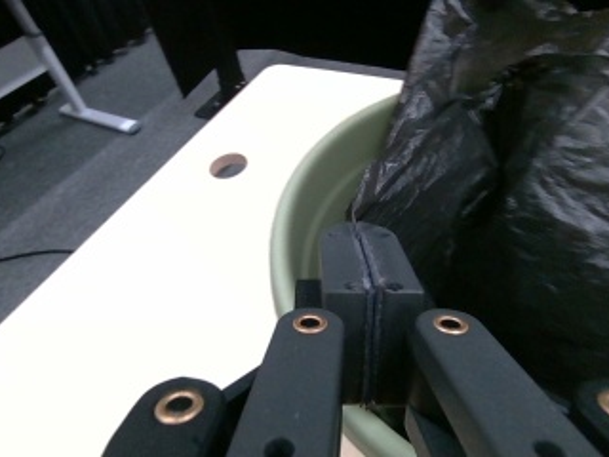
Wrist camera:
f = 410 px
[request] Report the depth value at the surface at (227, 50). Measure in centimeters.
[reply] 170.8 centimeters.
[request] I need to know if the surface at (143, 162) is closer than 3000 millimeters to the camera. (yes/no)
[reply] yes
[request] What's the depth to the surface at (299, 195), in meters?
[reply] Roughly 0.193 meters from the viewpoint.
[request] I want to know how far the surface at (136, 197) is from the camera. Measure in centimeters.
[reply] The surface at (136, 197) sits about 51.5 centimeters away.
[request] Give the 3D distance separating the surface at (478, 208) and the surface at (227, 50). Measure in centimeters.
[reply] roughly 175.2 centimeters
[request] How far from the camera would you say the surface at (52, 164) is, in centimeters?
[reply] Maybe 181.7 centimeters.
